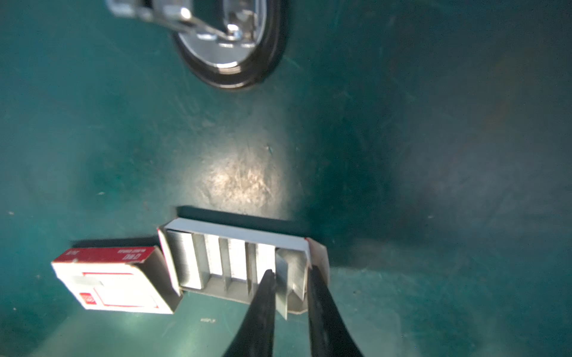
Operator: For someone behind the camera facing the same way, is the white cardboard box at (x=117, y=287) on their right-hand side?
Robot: no
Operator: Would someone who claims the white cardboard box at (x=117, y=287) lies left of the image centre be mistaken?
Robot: no
